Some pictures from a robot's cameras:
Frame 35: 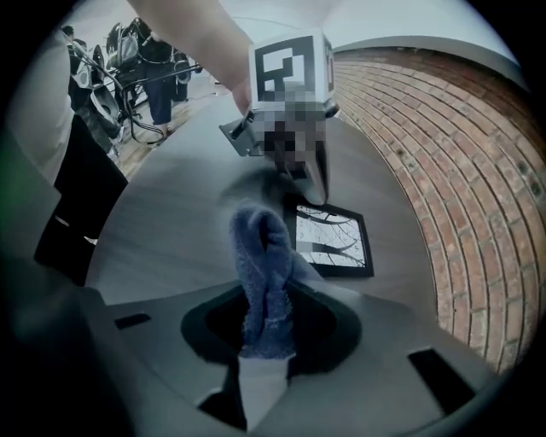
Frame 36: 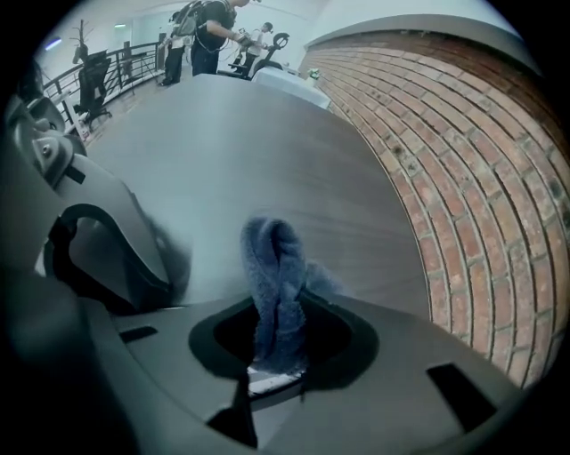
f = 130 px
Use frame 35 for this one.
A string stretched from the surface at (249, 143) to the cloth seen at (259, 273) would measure 17cm.
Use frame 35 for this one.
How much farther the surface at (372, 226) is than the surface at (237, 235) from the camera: 14cm.
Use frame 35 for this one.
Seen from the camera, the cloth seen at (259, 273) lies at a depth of 9cm.
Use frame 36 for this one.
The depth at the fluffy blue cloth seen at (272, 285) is 9cm.
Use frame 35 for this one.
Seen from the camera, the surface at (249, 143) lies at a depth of 17cm.
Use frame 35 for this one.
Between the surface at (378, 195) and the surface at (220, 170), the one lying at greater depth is the surface at (378, 195).
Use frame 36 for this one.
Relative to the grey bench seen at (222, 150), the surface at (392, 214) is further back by 12cm.
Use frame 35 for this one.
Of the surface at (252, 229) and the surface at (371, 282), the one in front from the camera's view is the surface at (252, 229).
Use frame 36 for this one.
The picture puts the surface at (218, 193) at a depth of 15cm.
